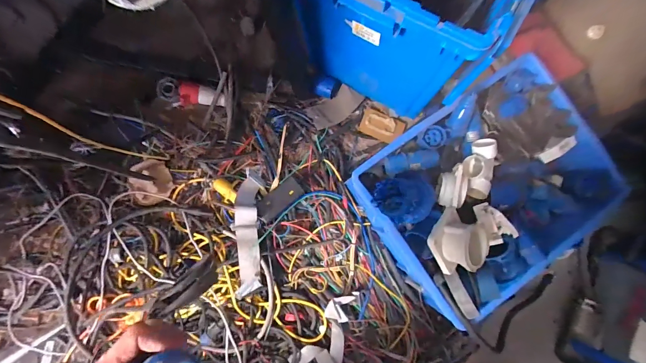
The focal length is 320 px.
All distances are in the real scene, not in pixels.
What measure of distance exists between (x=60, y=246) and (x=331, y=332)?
0.732m

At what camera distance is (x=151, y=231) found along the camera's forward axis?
0.792 meters

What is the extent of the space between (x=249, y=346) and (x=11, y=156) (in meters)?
0.753

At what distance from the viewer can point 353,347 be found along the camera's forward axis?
0.814 metres

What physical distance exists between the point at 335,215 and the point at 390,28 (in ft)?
1.551

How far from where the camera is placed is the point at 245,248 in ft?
2.518

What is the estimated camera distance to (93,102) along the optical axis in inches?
34.30

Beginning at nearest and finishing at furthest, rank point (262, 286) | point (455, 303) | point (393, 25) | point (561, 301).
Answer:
1. point (393, 25)
2. point (455, 303)
3. point (262, 286)
4. point (561, 301)

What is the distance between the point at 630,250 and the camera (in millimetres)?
746

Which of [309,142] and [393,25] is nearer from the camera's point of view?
[393,25]

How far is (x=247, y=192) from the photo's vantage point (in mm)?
776

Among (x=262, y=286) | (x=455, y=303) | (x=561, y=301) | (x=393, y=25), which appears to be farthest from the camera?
(x=561, y=301)

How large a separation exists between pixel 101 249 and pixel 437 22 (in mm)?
898

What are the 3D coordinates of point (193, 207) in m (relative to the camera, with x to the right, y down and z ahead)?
(-0.332, 0.066, 0.813)

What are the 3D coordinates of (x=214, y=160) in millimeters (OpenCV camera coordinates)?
(-288, -55, 840)

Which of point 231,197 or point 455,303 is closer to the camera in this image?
point 455,303

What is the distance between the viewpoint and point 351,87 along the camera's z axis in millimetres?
851

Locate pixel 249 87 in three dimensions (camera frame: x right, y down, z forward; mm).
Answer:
(-197, -254, 853)

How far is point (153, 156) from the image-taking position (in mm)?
839

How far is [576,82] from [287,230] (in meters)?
0.937

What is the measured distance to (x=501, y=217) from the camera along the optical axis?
25.53 inches

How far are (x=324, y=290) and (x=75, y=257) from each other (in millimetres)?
615

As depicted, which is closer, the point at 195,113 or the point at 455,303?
the point at 455,303
